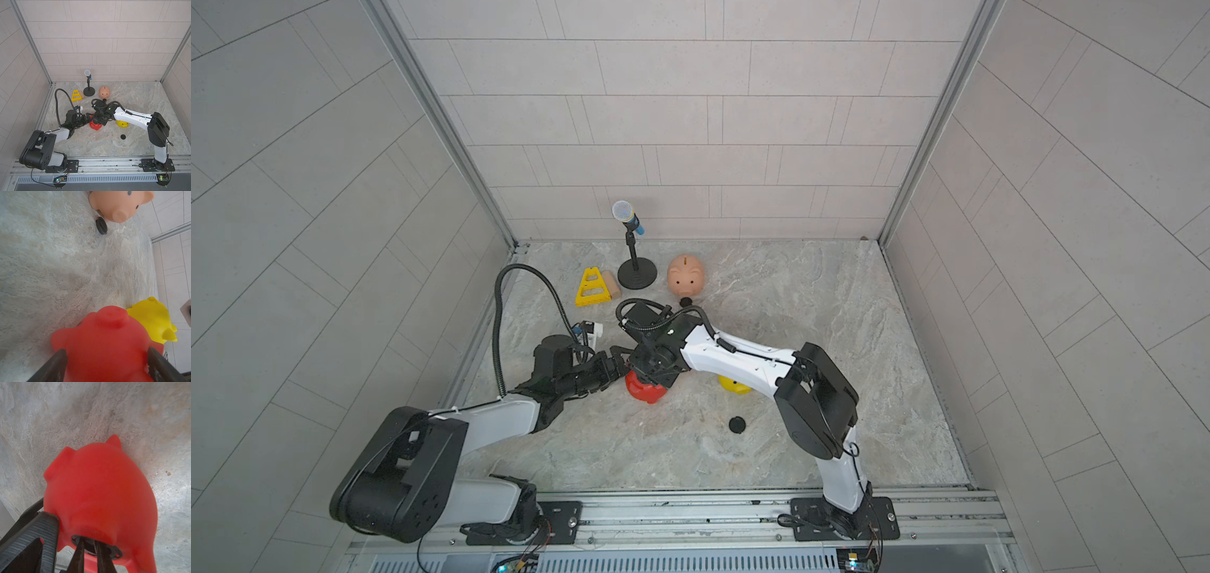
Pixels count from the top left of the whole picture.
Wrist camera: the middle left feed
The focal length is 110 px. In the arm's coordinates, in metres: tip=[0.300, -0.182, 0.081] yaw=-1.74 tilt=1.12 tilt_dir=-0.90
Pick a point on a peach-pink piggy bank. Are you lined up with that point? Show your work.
Peach-pink piggy bank: pixel (117, 202)
Going straight down, the gripper lands at: (106, 351)
Offset right in the image ≈ 0.045 m
Offset up in the image ≈ 0.220 m
Image right, in the arm's axes = (cos(yaw), sin(yaw)) = (cos(-1.74), sin(-1.74)) = (-0.168, -0.986)
Image up, in the arm's axes = (-sin(yaw), cos(yaw)) = (0.986, -0.168)
Move = offset right × image right + offset up × image up = 0.045 × (-0.168, -0.986) + 0.220 × (0.986, -0.168) = (0.209, -0.081) m
New position = tip + move = (0.300, -0.182) + (0.209, -0.081) = (0.509, -0.263) m
Distance to move = √(0.209² + (-0.081)²) = 0.224 m
Lined up (within 0.02 m)? 0.224 ≥ 0.02, so no
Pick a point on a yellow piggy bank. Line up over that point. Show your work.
Yellow piggy bank: pixel (152, 318)
Going straight down, the gripper lands at: (106, 351)
Offset right in the image ≈ 0.191 m
Offset up in the image ≈ 0.032 m
Image right, in the arm's axes = (cos(yaw), sin(yaw)) = (cos(-1.74), sin(-1.74)) = (-0.168, -0.986)
Image up, in the arm's axes = (-sin(yaw), cos(yaw)) = (0.986, -0.168)
Move = offset right × image right + offset up × image up = 0.191 × (-0.168, -0.986) + 0.032 × (0.986, -0.168) = (-0.001, -0.194) m
New position = tip + move = (0.300, -0.182) + (-0.001, -0.194) = (0.299, -0.376) m
Distance to move = √((-0.001)² + (-0.194)²) = 0.194 m
Lined up before the move (within 0.02 m)? 0.194 ≥ 0.02, so no
